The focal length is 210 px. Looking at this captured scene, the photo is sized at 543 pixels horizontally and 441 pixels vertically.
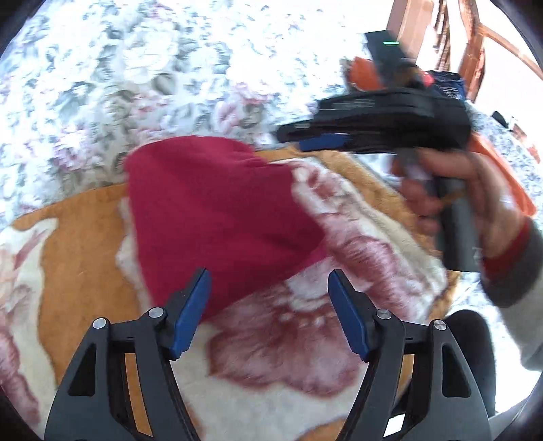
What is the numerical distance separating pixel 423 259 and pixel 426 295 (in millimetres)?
64

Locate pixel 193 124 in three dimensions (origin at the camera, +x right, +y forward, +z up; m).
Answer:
(-0.138, 0.336, 0.179)

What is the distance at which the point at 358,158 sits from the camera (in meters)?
0.402

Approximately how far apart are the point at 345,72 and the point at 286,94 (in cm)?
24.2

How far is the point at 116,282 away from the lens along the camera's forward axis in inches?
6.83

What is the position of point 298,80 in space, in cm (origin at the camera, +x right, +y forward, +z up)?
(7.2, 41.4, 33.8)

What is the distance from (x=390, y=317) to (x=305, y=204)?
25.8 cm

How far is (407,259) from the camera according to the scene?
273mm

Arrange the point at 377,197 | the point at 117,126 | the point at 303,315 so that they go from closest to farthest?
the point at 303,315, the point at 117,126, the point at 377,197

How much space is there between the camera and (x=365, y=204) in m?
0.345

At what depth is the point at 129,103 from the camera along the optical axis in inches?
9.95

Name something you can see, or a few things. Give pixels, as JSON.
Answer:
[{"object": "dark red garment", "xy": [217, 217]}]

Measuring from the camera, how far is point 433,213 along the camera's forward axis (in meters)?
0.128

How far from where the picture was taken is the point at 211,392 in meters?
0.123

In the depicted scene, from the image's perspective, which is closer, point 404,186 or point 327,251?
point 404,186

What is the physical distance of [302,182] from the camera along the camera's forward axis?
1.188ft

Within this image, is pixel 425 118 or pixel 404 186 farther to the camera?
pixel 404 186

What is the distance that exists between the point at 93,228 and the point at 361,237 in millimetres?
383
